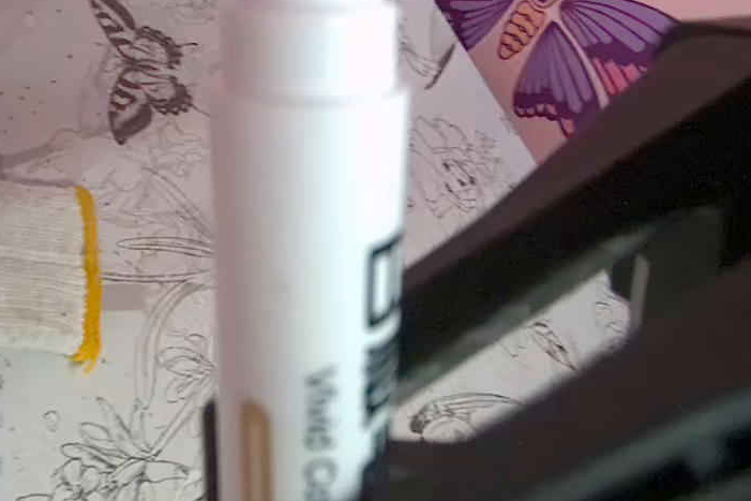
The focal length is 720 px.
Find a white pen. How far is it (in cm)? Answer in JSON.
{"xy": [320, 290], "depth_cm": 4.8}
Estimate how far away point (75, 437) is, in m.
0.266
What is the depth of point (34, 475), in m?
0.251
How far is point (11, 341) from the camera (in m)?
0.260
